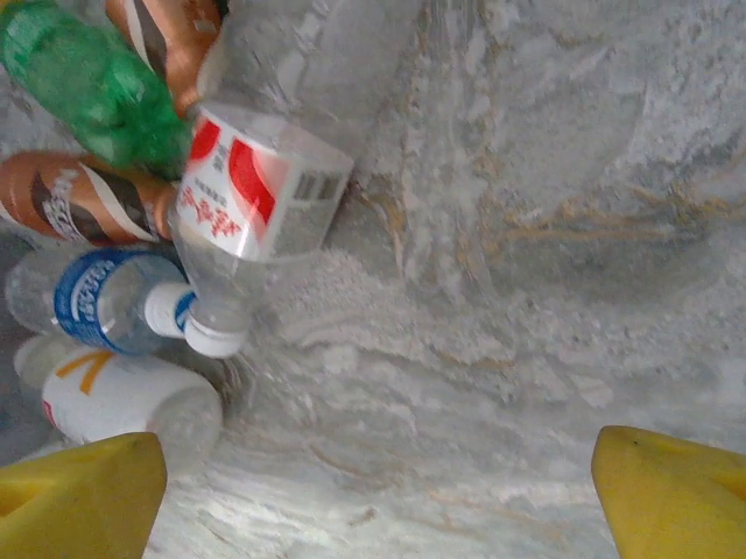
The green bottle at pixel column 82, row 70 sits 26.2 cm from the gripper's fingertips.
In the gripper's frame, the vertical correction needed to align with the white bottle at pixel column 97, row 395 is 10.0 cm down.
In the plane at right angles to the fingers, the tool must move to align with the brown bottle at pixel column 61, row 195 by 18.2 cm to the left and 0.5 cm up.
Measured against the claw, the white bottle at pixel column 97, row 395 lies left.
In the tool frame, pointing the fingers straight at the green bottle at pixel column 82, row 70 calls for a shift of 15.7 cm to the left and 7.1 cm up.
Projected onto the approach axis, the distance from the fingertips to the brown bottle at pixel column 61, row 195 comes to 18.8 cm.
